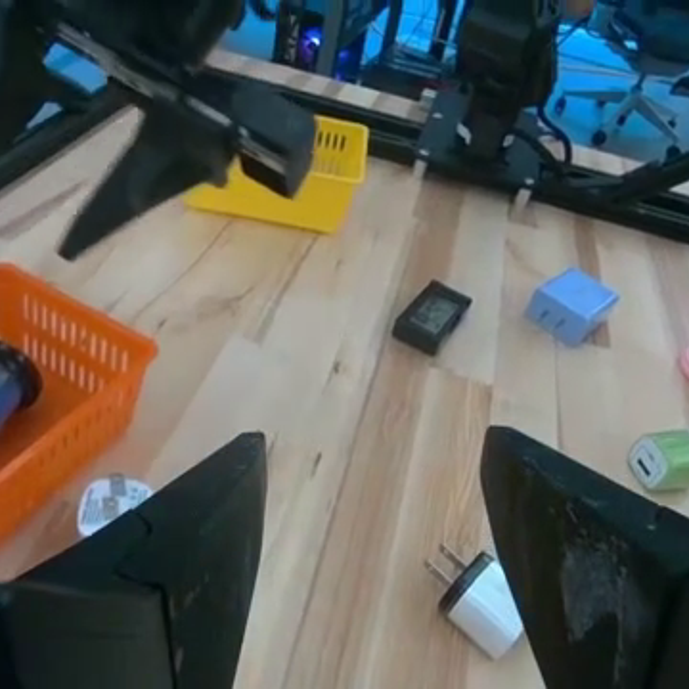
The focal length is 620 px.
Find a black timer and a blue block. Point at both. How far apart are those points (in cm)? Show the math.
Black timer: at (425, 324), depth: about 42.8 cm
Blue block: at (575, 299), depth: about 46.0 cm
Gap across the image: about 11.8 cm
Depth gap = 46.0 - 42.8 = 3.2 cm
Distance = sqrt(gap across the image^2 + depth gap^2) = sqrt(11.8^2 + 3.2^2) = 12.2 cm
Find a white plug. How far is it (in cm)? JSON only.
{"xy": [477, 605], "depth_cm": 26.9}
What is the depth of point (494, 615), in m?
0.266
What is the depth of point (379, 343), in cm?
42.8
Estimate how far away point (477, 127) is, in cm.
60.9
